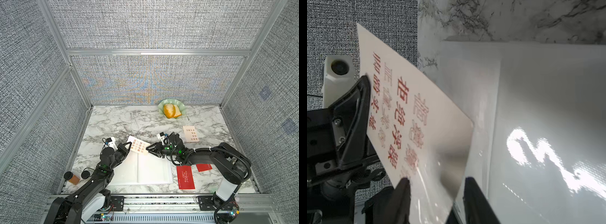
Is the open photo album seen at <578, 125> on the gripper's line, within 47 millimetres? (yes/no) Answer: no
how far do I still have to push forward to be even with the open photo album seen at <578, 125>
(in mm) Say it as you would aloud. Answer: twenty-eight millimetres
